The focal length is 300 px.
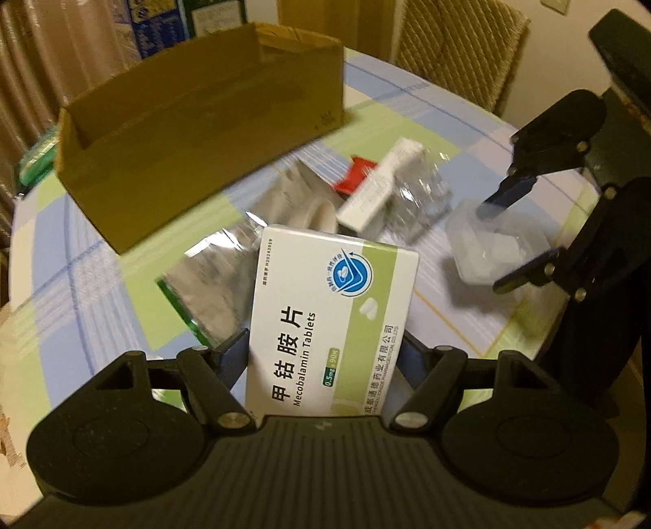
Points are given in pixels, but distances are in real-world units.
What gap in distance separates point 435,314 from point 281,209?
0.495ft

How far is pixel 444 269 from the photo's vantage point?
26.3cm

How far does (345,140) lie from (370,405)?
338 mm

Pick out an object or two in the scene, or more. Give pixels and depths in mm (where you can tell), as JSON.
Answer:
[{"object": "silver foil pouch", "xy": [220, 281], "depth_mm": 209}, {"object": "checked tablecloth", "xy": [102, 285], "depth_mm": 260}, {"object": "long white carton", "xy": [381, 191], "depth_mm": 258}, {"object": "crinkled clear package", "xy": [423, 200]}, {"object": "open brown cardboard box", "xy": [195, 122], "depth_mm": 244}, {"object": "wicker chair", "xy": [456, 53], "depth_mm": 716}]

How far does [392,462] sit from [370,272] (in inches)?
3.17

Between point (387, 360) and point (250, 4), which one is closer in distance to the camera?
point (387, 360)

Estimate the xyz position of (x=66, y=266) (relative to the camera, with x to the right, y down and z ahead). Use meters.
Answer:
(-0.315, 0.008, 0.272)

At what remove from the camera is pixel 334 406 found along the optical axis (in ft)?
0.407

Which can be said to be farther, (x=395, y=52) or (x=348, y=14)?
(x=395, y=52)

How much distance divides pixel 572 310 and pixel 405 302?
0.249 m

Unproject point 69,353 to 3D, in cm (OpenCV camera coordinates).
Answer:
(-25.6, 9.4, 21.5)

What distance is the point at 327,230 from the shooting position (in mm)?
248

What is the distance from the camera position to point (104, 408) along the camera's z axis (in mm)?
53

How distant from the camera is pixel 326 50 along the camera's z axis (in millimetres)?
277

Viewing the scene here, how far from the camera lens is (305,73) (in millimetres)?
284

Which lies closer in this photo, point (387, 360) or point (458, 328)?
point (387, 360)

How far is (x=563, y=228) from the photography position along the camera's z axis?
28.9 centimetres

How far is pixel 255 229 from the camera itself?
214 millimetres
